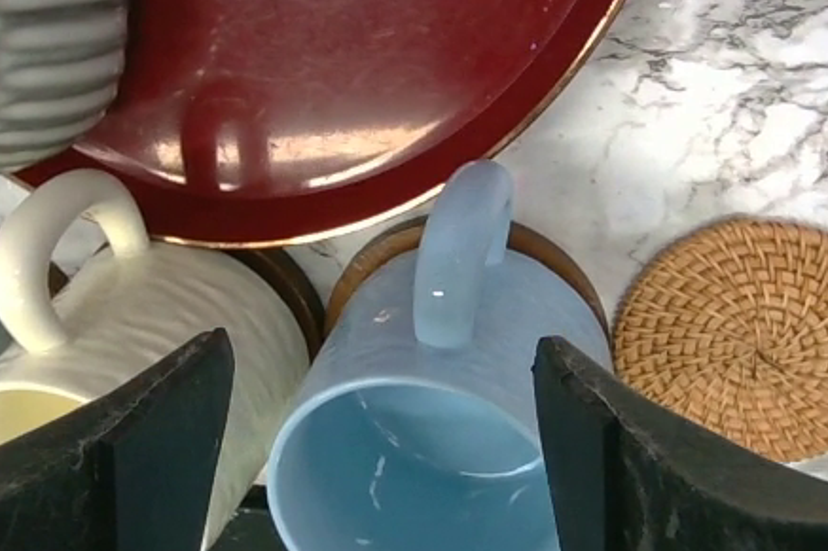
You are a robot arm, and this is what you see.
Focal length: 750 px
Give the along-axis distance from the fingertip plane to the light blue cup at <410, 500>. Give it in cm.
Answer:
2.1 cm
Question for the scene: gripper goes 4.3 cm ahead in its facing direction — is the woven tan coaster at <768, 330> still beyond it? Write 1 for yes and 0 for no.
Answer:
1
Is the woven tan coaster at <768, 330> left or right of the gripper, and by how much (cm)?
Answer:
right 13.2 cm
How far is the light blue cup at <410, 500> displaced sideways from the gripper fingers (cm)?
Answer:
right 0.6 cm
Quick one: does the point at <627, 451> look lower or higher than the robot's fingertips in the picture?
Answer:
lower
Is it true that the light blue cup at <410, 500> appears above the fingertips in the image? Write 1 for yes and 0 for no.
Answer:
0
